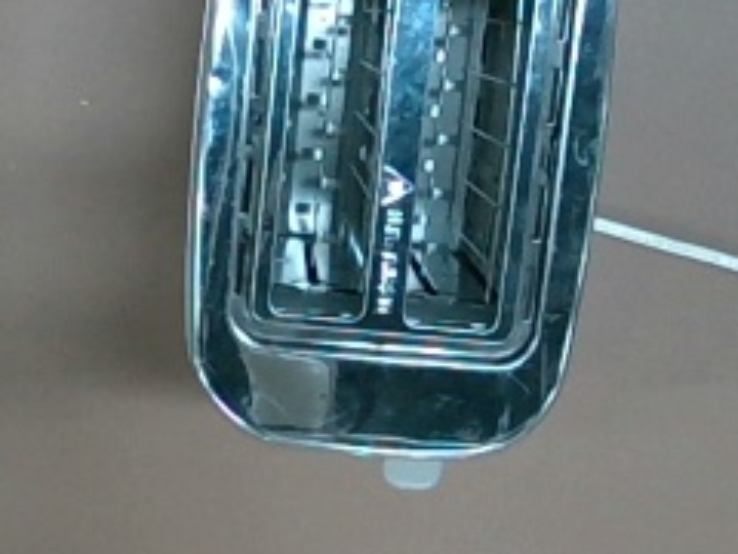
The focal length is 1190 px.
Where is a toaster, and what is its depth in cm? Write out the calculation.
Pixel: (398, 161)
Endpoints: (197, 108), (601, 151)
Span in the image = sqrt((601 - 197)**2 + (151 - 108)**2) = 406 px
Real span ~ 15.4 cm
Depth = focal length * real span / span in the image = 1190 * 15.4 / 406 = 45.1 cm
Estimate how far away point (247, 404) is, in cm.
46.4
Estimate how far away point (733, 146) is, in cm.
63.0
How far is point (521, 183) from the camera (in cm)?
46.7
